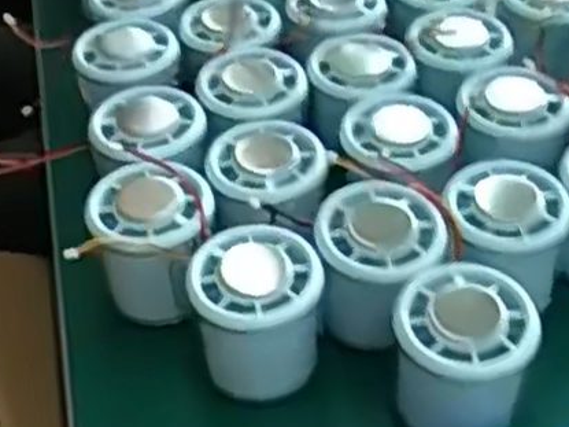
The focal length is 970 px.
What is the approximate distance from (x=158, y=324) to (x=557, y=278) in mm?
192

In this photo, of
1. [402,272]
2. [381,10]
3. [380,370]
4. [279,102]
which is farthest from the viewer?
[381,10]

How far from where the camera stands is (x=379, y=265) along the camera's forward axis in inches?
16.07

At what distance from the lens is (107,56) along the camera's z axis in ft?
1.744

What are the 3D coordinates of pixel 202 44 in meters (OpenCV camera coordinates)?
(-0.046, -0.094, 0.537)

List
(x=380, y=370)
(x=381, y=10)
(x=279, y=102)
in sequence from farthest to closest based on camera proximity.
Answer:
(x=381, y=10), (x=279, y=102), (x=380, y=370)

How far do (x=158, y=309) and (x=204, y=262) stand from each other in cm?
5.1

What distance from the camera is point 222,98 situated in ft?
1.645

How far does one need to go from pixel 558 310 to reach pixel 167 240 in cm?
19.0

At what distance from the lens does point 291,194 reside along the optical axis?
44.8 centimetres

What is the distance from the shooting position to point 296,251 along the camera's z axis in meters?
0.419

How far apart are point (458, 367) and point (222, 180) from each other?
146 millimetres

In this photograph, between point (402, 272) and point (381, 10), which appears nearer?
point (402, 272)

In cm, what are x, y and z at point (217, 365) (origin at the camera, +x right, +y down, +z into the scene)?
(-2.8, 6.5, 41.3)

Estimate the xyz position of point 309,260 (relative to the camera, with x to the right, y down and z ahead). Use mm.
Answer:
(11, 20, 413)

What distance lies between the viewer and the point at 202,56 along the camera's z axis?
0.538m

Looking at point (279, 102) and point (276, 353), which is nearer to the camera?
point (276, 353)

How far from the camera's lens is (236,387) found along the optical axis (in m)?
0.420

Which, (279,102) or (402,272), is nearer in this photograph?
(402,272)

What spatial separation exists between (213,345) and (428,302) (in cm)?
9.1

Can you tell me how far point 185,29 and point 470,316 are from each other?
24.7 centimetres

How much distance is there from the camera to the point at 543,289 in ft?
1.478

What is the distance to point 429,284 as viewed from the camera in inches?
15.66
